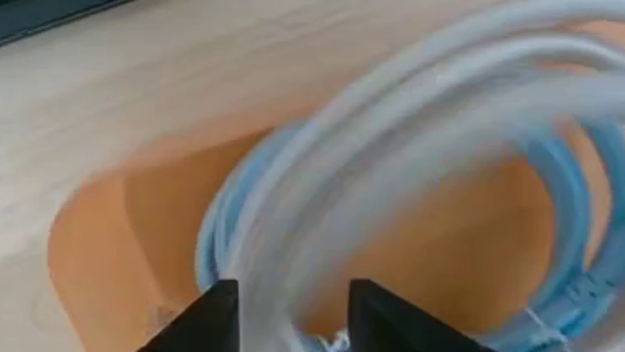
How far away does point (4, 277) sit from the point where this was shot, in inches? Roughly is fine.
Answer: approximately 7 inches
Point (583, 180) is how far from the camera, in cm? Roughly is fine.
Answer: approximately 17 centimeters
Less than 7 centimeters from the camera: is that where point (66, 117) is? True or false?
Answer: false
